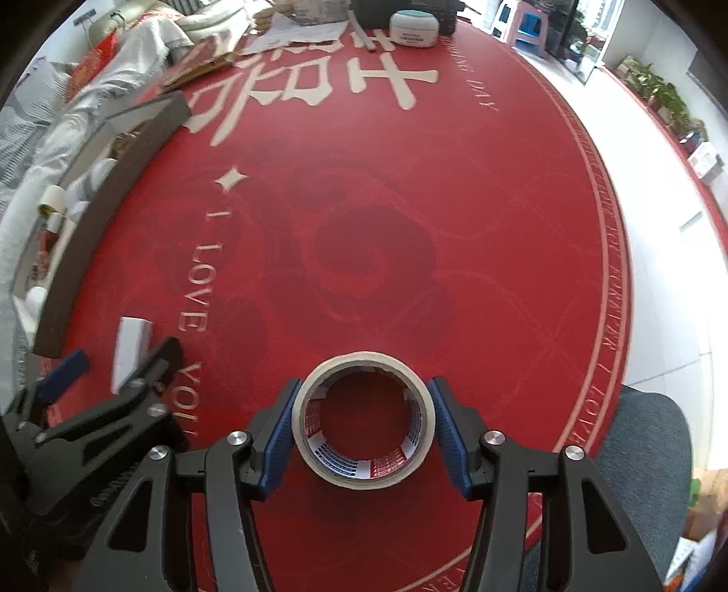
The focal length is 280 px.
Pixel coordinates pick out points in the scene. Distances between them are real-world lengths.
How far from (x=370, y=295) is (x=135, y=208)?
0.718 ft

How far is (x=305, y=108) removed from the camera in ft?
0.626

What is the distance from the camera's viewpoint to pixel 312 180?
0.163 meters

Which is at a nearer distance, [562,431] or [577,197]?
[562,431]

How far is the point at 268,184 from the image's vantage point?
0.539 feet

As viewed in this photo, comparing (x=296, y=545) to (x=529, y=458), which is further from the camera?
(x=296, y=545)

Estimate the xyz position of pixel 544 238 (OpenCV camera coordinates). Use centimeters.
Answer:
(11.4, -4.6, 14.9)

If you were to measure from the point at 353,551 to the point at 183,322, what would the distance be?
0.155m

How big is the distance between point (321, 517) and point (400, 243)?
148 millimetres

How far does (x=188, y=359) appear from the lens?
0.431ft

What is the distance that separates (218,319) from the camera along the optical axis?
0.452 feet

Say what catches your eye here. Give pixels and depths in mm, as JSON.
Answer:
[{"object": "block", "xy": [130, 337], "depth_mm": 120}, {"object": "beige tape roll", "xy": [364, 474], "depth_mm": 90}]

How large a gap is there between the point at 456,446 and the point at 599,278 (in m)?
0.161

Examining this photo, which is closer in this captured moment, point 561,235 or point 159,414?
point 159,414

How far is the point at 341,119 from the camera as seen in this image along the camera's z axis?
18.4 centimetres

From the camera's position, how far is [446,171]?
0.164 meters

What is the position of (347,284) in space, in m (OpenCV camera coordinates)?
(-0.010, -0.014, 0.142)

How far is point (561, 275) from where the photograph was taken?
14.2 centimetres
